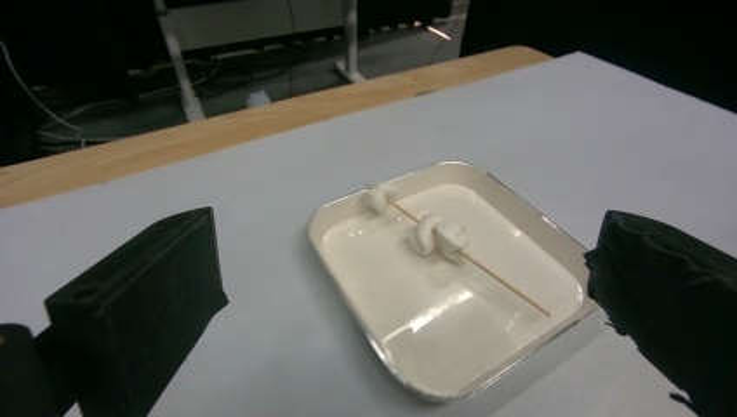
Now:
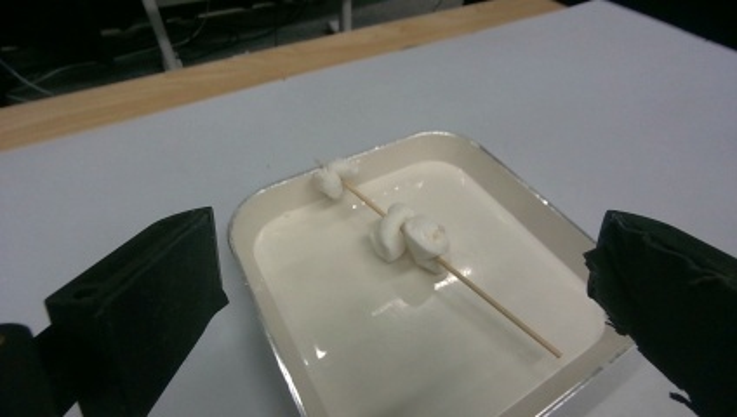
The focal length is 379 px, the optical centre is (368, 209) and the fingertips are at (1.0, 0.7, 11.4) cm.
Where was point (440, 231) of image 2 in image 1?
[462, 231]
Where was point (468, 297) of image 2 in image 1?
[482, 279]
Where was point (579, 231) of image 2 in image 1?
[567, 236]
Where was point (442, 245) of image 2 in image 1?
[464, 241]
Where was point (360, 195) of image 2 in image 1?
[400, 208]
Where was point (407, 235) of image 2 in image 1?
[438, 234]
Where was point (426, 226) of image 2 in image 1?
[452, 227]
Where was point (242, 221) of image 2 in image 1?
[315, 227]
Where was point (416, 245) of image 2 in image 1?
[445, 241]
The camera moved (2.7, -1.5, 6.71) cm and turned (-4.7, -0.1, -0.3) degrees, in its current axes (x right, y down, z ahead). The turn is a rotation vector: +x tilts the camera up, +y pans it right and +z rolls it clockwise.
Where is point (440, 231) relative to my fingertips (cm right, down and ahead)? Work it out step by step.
Match in image 1: (462, 231)
Lens distortion: small
With the camera's turn undone = (462, 231) rotated by (4.7, 0.1, 0.3) degrees = (463, 200)
Parallax in y = 200 - 231 = -31 px
Pixels from centre = 200 - 209 = -9 px
Depth = (focal length * move down - pixels from centre * move ahead) / parallax = (379 * (-1.5) - (-9) * 6.71) / (-31) = (-568.5 - (-60.39)) / (-31) = -508.11 / (-31) = 16.4 cm
Right of the camera = (x - centre x) * depth / focal length = (440 - 368) * 16.4 / 379 = 3.1 cm
Down from the camera = (y - centre y) * depth / focal length = (231 - 209) * 16.4 / 379 = 1.0 cm
Offset = (right, down, depth) - fingertips = (3.1, 1.0, 16.4) - (1.0, 0.7, 11.4) = (2.1, 0.3, 5.0) cm
If I closed now, would that point be between the fingertips? no
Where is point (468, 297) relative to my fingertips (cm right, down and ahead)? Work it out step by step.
Match in image 1: (482, 279)
Lens distortion: small
With the camera's turn undone = (482, 279) rotated by (4.7, 0.1, 0.3) degrees = (481, 248)
Parallax in y = 248 - 297 = -49 px
Pixels from centre = 248 - 209 = 39 px
Depth = (focal length * move down - pixels from centre * move ahead) / parallax = (379 * (-1.5) - 39 * 6.71) / (-49) = (-568.5 - 261.69) / (-49) = -830.19 / (-49) = 16.9 cm
Right of the camera = (x - centre x) * depth / focal length = (468 - 368) * 16.9 / 379 = 4.5 cm
Down from the camera = (y - centre y) * depth / focal length = (297 - 209) * 16.9 / 379 = 3.9 cm
Offset = (right, down, depth) - fingertips = (4.5, 3.9, 16.9) - (1.0, 0.7, 11.4) = (3.5, 3.2, 5.5) cm
If I closed now, would that point be between the fingertips? no
